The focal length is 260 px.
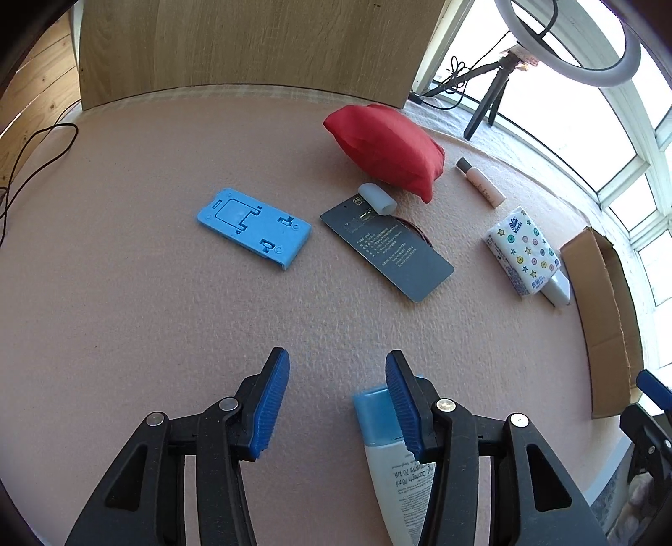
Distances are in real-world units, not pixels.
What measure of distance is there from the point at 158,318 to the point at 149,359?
0.025 m

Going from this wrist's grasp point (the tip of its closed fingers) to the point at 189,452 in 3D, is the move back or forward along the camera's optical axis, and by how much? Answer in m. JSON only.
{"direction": "back", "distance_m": 0.072}

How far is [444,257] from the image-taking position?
0.647ft

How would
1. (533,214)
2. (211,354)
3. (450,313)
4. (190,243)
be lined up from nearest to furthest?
(211,354), (190,243), (450,313), (533,214)

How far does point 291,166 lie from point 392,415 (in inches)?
7.75

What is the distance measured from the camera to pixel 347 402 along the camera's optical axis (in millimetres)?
136

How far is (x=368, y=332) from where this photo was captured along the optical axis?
0.157 m

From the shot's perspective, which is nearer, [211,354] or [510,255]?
[211,354]

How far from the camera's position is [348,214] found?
0.187 metres

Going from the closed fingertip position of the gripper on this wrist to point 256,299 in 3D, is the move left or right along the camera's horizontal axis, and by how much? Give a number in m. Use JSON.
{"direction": "left", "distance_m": 0.048}

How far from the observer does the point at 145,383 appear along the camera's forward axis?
11.1cm

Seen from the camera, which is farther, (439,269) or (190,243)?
(439,269)

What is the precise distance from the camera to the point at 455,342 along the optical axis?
168 millimetres

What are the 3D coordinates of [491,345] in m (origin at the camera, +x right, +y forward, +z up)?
(0.121, 0.174, -0.047)

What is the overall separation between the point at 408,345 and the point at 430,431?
96 mm

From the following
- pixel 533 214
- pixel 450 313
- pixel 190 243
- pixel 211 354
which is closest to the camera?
pixel 211 354

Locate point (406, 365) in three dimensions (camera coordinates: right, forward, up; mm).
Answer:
(29, 101, -33)

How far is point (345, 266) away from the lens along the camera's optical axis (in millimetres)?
172

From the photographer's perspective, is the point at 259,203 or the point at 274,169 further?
the point at 274,169

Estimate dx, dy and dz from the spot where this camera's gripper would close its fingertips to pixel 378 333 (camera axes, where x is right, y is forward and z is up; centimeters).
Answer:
(2.6, 2.7, 0.6)

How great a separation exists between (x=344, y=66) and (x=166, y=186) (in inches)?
10.71

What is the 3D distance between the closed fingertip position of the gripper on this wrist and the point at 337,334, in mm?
22

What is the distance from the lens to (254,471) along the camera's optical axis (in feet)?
0.354

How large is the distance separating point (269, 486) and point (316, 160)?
0.245 m

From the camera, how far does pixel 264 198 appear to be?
0.180 meters

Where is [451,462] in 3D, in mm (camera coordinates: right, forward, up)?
(29, 49, -44)

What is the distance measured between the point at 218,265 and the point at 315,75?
0.967 ft
